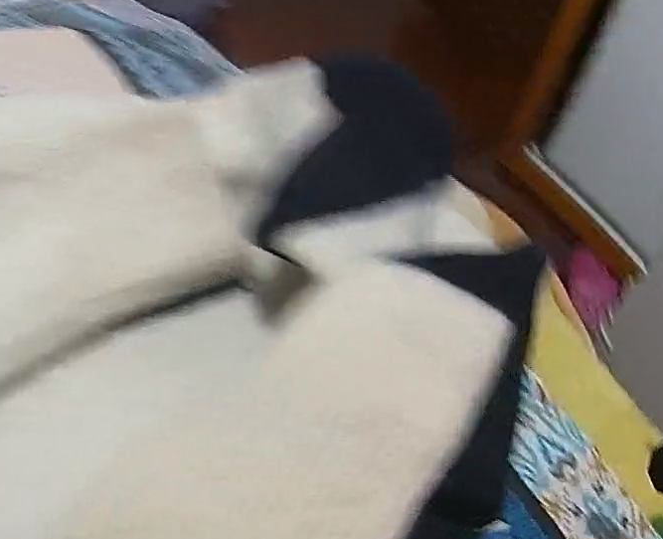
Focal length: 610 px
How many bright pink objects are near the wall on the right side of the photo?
There is one bright pink object near the wall.
What is the depth value of the spot at pixel <475, 268>?
177 mm
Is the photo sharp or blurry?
The photo is blurry, with soft edges that look like motion blur.
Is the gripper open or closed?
Can't tell; no gripper is clearly visible
What is the distance between the camera and the cream-and-navy sweater at pixel <2, 316>?
176 mm
